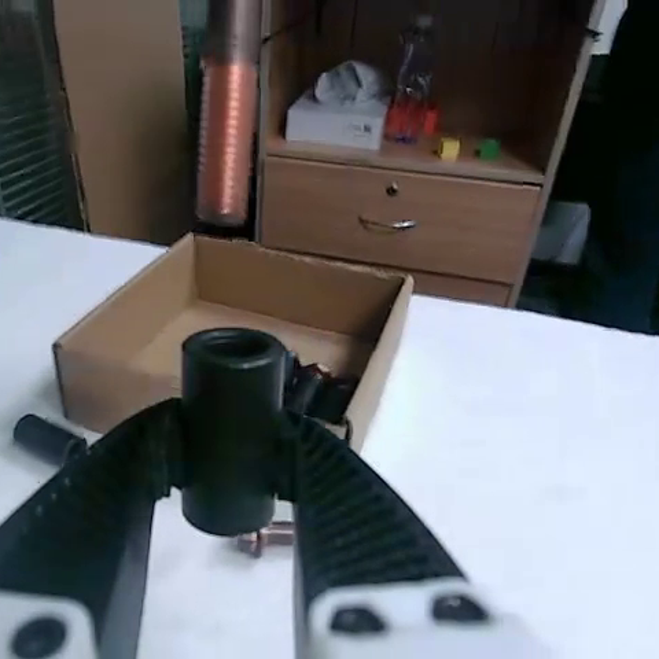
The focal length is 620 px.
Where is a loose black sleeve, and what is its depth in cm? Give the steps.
Position in the image: (48, 437)
Edges: (39, 458), (56, 425)
Apparent span = √((56 - 39)² + (458 - 425)²) = 37 px
True span ≈ 1.7 cm
Distance = focal length · true span / apparent span = 620 · 1.7 / 37 = 28.5 cm
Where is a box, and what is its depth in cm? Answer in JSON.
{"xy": [116, 345], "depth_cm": 36.7}
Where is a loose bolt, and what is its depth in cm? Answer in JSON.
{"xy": [265, 542], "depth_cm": 26.3}
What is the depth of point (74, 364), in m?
0.30
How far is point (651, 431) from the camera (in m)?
0.34
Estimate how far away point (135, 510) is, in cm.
10.1
